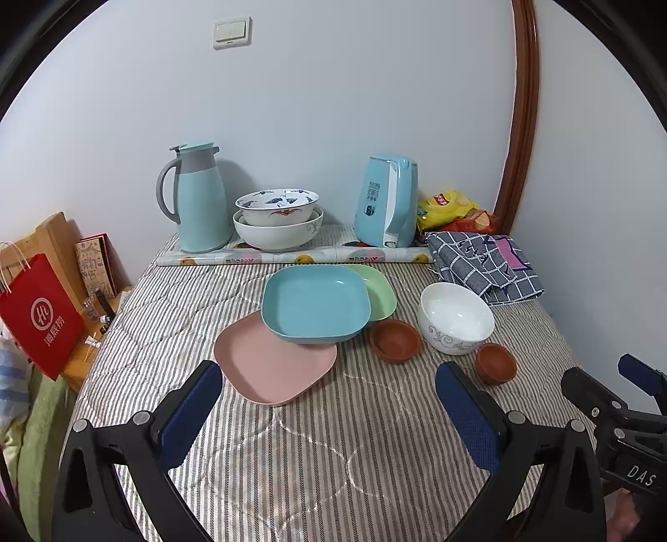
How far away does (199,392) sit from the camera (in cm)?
8.4

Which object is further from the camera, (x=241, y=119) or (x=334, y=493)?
(x=241, y=119)

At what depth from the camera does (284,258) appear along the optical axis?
0.49 metres

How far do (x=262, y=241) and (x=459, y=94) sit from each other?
639 mm

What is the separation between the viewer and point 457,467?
0.21 m

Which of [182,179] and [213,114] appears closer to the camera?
[182,179]

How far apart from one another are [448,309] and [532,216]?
509mm

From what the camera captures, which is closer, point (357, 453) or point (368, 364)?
point (357, 453)

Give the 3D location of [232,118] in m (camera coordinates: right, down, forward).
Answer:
(-0.228, -0.405, 0.474)

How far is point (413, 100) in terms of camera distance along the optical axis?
19.09 inches

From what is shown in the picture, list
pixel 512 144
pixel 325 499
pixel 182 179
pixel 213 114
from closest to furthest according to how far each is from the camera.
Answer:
pixel 325 499 → pixel 182 179 → pixel 213 114 → pixel 512 144

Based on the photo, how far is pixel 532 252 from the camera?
580 millimetres

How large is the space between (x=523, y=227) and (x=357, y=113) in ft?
1.93

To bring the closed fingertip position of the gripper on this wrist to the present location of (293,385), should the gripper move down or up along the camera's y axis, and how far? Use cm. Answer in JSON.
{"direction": "down", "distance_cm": 8.2}

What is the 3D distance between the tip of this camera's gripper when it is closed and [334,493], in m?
0.18

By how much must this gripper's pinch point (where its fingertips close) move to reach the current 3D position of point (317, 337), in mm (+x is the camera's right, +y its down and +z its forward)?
(-14, 19, 158)

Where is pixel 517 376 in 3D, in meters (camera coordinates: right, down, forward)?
(0.295, 0.135, 0.306)

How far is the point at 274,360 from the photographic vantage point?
1.064ft

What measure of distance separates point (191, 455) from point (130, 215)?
0.69 metres

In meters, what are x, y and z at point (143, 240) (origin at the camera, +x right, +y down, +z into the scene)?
(-0.562, -0.149, 0.616)

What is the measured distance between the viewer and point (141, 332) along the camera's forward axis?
336 mm

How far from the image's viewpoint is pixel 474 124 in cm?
51.9

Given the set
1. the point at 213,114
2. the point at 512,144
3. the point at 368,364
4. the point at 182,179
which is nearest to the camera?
the point at 368,364

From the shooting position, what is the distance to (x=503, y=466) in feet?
0.15

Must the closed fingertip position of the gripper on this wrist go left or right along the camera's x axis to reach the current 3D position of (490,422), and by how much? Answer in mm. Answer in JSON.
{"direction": "right", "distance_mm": 52}

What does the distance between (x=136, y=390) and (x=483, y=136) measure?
0.96m

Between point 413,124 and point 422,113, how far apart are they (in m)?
0.04
